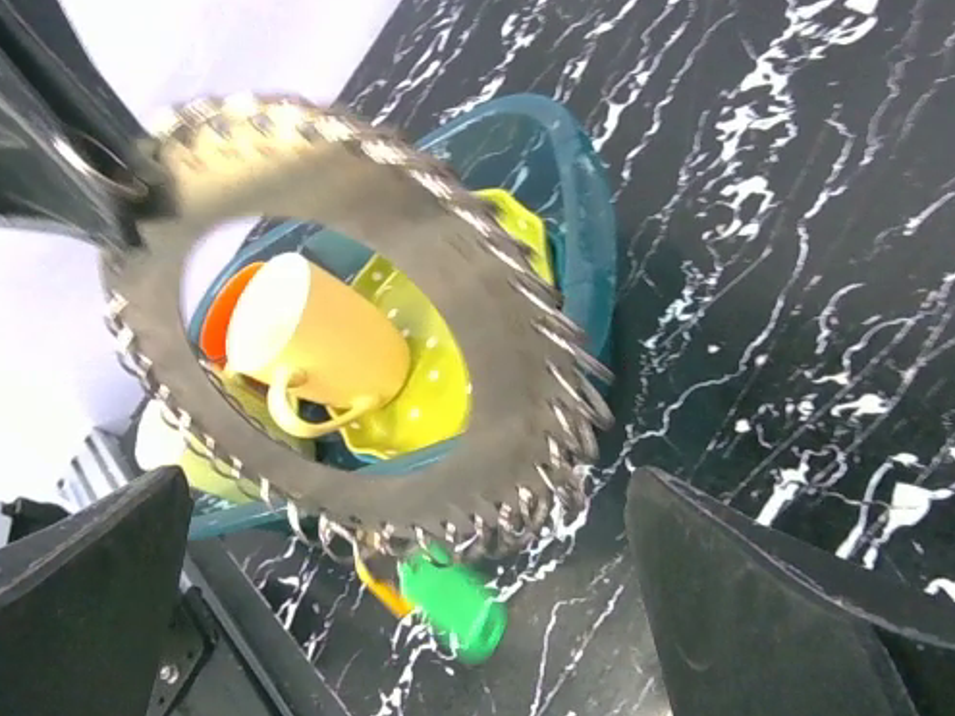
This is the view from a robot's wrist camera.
Measured sideways from the fingers, the position of the teal tray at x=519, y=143 is 72 mm to the right.
Along where the gripper points, the separation between its tips and the teal tray is 356 mm.
